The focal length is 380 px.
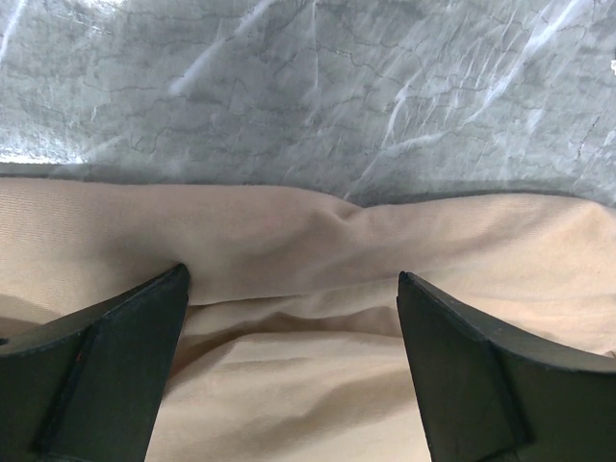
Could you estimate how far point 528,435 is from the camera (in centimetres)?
6.4

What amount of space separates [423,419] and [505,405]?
5.5cm

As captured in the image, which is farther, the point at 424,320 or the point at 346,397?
the point at 346,397

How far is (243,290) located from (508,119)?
0.14 meters

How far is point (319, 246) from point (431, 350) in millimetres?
64

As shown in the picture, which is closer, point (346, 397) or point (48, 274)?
point (48, 274)

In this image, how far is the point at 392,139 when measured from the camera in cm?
15.5

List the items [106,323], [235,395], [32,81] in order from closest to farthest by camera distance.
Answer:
[106,323], [32,81], [235,395]

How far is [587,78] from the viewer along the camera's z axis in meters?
0.17

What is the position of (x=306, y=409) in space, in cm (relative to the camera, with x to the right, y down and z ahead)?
(0.0, 9.7, 20.6)

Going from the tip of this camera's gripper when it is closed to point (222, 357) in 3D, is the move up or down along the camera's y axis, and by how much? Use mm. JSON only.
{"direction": "down", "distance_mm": 38}

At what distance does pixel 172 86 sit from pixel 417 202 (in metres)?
0.11

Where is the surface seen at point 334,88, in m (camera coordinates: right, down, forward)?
(0.010, -0.054, 0.139)

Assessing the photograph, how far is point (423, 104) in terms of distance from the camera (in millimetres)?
152

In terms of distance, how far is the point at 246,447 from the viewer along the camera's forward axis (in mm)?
205

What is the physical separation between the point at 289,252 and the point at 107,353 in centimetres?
8.0

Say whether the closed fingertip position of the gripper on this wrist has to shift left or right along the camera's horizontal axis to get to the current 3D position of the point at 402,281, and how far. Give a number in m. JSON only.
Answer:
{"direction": "right", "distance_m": 0.042}

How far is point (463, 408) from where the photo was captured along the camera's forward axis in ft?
0.28

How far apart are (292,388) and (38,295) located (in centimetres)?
12.4

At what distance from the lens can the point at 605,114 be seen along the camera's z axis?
182mm

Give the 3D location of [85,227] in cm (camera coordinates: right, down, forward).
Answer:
(-7.7, -0.2, 13.1)

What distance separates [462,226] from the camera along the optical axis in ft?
0.58

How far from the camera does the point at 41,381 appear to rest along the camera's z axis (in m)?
0.07

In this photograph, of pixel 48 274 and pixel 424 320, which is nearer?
pixel 424 320

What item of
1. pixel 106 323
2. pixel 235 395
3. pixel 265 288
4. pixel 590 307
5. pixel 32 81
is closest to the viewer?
pixel 106 323

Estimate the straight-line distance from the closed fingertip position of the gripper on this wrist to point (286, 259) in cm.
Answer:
1.0

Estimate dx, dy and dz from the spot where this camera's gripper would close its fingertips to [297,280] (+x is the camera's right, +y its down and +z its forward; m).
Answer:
(0.002, 0.002, 0.011)
